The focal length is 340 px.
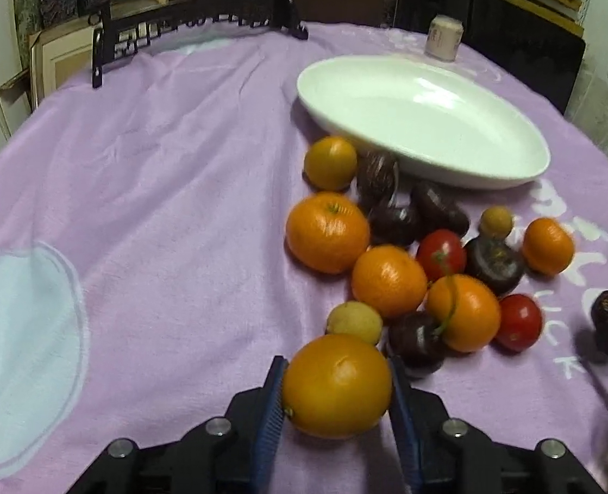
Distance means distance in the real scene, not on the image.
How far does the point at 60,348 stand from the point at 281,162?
194mm

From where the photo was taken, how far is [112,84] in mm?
405

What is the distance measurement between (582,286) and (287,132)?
0.273 meters

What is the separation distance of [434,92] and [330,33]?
35.2 centimetres

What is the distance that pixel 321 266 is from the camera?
0.169 meters

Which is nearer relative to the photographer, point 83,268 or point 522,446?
point 522,446

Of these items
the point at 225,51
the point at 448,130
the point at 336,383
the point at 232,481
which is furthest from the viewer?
the point at 225,51

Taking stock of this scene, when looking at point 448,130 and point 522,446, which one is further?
point 448,130

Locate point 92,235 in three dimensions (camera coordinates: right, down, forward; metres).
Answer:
(-0.140, -0.011, 0.189)

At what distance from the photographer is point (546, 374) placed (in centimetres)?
14.1

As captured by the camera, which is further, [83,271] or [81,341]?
[83,271]

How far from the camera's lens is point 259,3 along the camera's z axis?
519 millimetres

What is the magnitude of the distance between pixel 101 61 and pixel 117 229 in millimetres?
424

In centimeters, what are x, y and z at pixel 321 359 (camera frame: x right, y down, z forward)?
(0.5, 3.5, 10.0)

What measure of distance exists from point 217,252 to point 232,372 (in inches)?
2.80

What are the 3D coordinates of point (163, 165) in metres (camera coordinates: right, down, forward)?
(-0.111, -0.065, 0.241)

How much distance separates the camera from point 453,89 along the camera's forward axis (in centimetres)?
36.2

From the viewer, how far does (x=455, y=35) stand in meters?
0.506

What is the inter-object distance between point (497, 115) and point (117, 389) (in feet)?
1.431

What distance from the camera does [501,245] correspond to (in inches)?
7.10

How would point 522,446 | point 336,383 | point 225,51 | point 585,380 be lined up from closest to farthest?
1. point 336,383
2. point 522,446
3. point 585,380
4. point 225,51

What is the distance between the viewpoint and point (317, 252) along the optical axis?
0.543 feet

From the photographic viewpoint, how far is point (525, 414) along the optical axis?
0.413 feet
